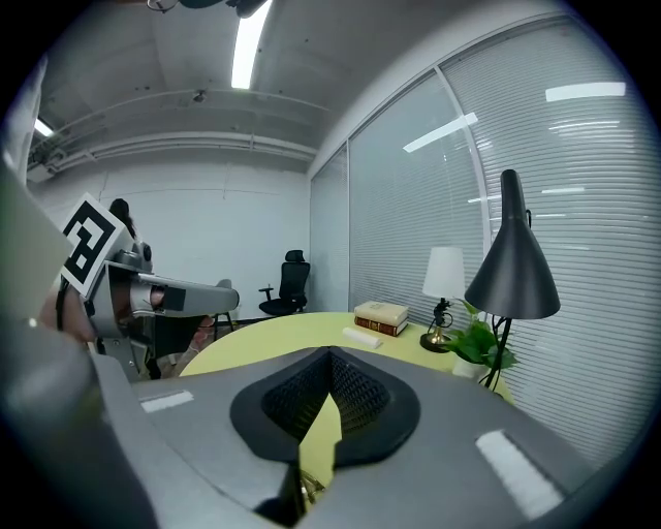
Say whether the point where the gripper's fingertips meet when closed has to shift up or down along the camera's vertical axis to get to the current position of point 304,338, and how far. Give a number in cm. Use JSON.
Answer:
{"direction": "down", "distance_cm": 25.0}

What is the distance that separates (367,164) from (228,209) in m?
2.077

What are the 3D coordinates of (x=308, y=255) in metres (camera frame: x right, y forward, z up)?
(-0.370, 2.594, 0.175)

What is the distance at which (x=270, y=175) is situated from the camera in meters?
2.335

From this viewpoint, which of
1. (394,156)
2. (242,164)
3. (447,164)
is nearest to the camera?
(447,164)

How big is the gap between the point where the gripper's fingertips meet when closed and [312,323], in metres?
0.711

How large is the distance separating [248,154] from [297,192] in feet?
3.683

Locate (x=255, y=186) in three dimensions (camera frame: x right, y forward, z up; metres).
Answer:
(-1.217, 2.242, 1.300)

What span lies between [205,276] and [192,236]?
0.635m

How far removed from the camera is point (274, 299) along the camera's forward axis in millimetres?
2366

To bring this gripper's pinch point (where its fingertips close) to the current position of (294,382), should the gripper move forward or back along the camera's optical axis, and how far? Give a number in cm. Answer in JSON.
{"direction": "back", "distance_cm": 4.1}

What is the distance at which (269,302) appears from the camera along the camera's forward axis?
2121mm

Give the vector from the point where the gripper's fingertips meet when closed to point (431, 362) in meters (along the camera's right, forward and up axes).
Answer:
(0.342, 0.310, -0.266)

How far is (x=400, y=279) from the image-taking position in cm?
98.9

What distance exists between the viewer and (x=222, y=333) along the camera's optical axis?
1852mm

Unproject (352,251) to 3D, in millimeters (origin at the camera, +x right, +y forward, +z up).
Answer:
(212, 1463, 138)

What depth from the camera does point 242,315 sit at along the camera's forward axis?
7.143ft

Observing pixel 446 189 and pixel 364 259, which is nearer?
pixel 446 189

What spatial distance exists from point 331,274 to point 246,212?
165.6cm

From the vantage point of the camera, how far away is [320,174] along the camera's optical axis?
2.134m

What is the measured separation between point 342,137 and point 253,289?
2.430 m

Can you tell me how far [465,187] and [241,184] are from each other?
109.37 inches

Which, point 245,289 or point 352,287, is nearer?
point 352,287

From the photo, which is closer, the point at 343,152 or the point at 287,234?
the point at 343,152

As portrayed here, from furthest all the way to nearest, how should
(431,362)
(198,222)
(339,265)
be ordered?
(198,222) → (339,265) → (431,362)

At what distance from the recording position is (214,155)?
6.258ft

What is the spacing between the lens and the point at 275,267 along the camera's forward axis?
2.389 m
